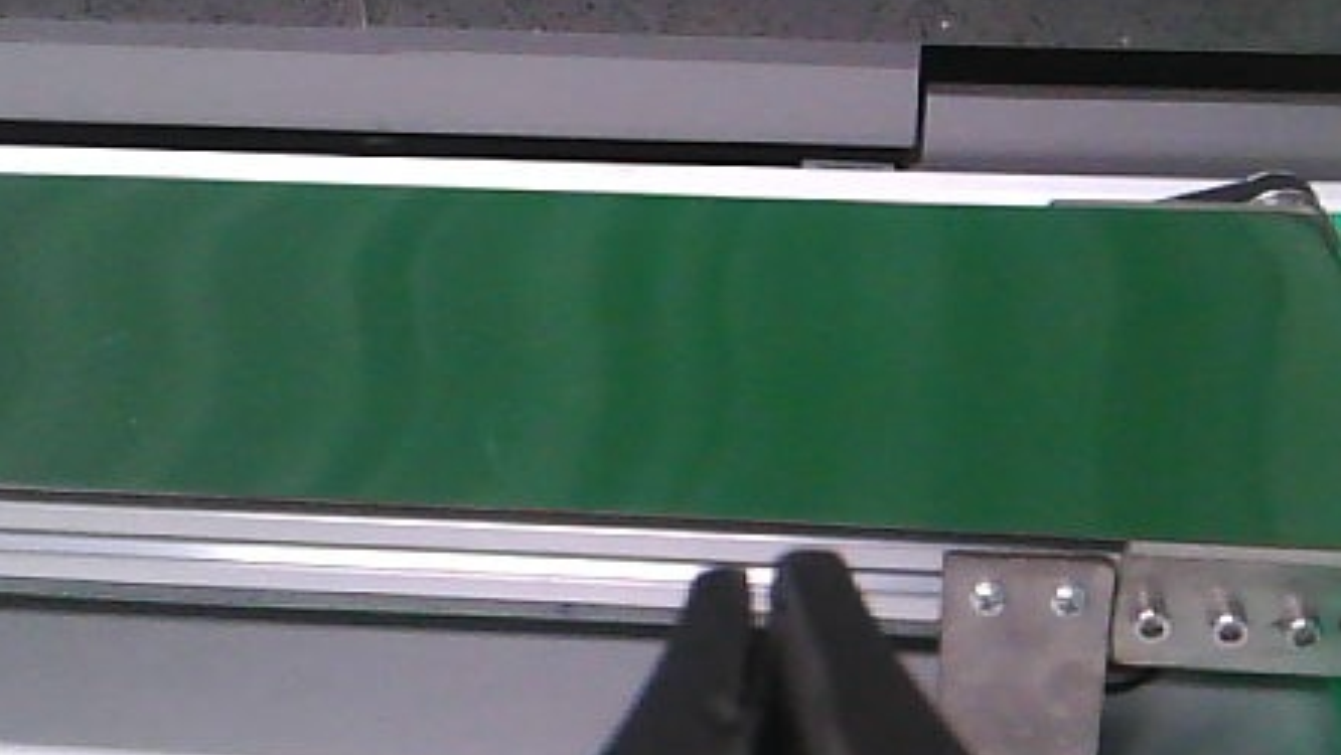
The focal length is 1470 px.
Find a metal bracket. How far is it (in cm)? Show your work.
Location: (1028, 617)
Edges: (941, 679), (1104, 686)
Size in pixels = √((1104 − 941)² + (686 − 679)²) = 163 px
True size ≈ 3.2 cm
Distance from the camera = focal length × true size ÷ size in pixels = 1470 × 3.2 ÷ 163 = 28.9 cm
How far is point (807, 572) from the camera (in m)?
0.111
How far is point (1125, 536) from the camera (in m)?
0.287
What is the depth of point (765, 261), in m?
0.389
